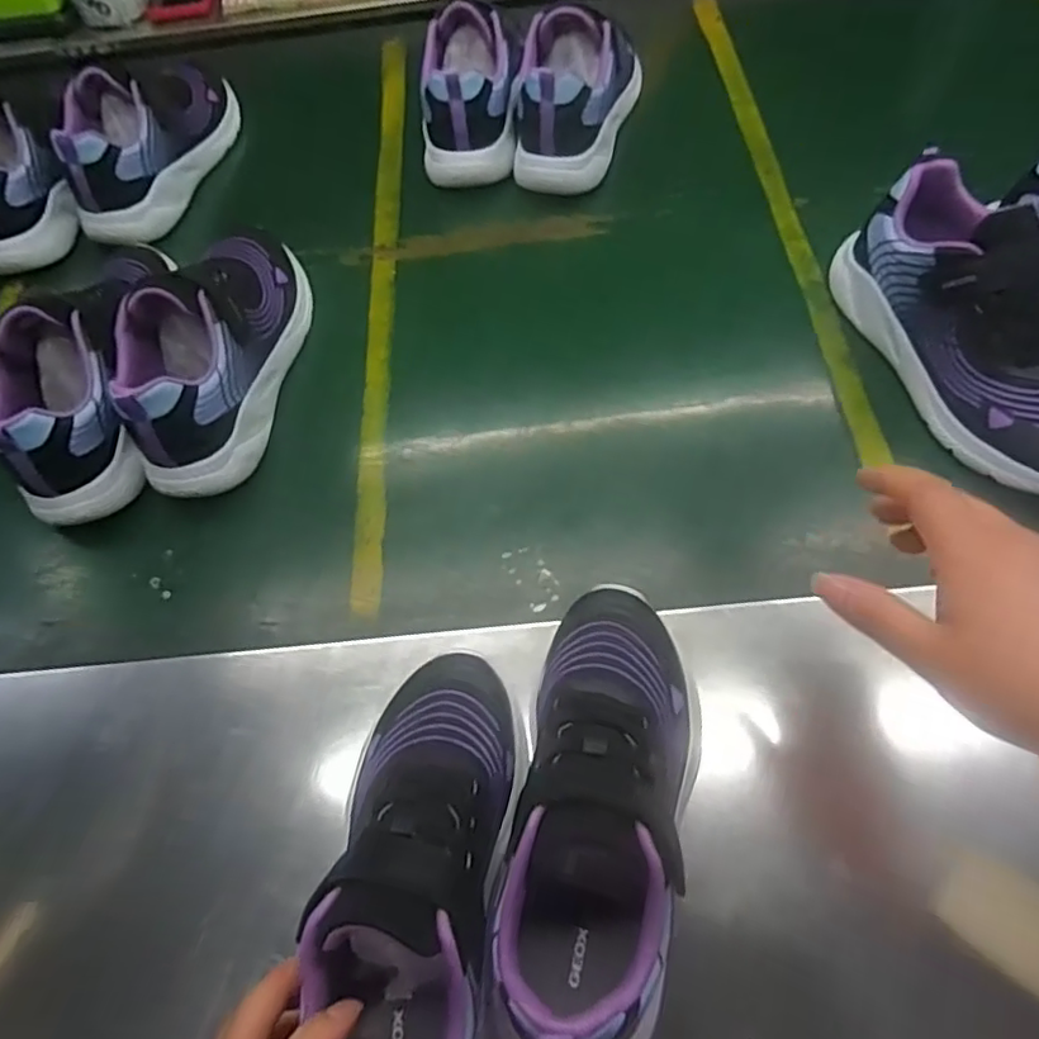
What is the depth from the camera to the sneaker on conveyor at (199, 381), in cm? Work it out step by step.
Edges: (260, 232), (163, 495)
True span across the view ≈ 21.2 cm
Apparent span = sqrt((260 - 163)^2 + (495 - 232)^2) = 280 px
Focal length ≈ 710 px
Depth = focal length * true span / apparent span = 710 * 21.2 / 280 = 53.8 cm
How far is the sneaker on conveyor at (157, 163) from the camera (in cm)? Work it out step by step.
Edges: (50, 135), (238, 135)
True span across the view ≈ 17.8 cm
Apparent span = 238 - 50 = 188 px
Depth = focal length * true span / apparent span = 710 * 17.8 / 188 = 67.2 cm
